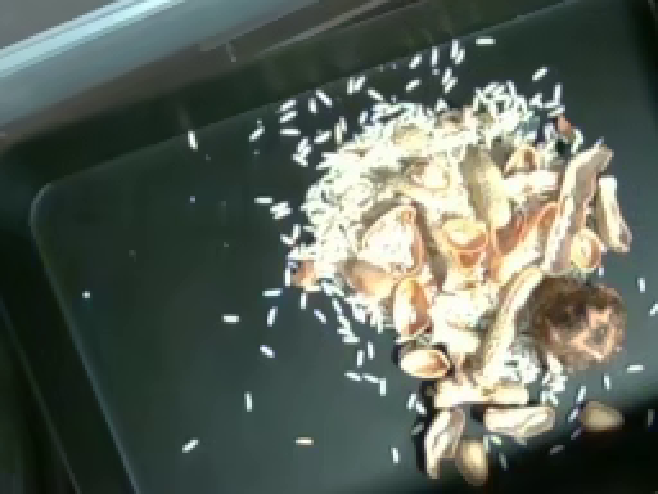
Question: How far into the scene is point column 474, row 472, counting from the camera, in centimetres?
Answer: Approximately 31.7 centimetres.

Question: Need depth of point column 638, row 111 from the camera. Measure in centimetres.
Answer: I'd say 32.8 centimetres.

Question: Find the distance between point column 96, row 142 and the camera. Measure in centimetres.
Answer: 29.8 centimetres.

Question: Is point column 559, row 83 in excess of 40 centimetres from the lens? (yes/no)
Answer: No

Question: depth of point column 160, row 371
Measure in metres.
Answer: Roughly 0.305 metres from the viewpoint.

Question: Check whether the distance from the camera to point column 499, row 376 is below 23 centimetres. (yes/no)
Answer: No

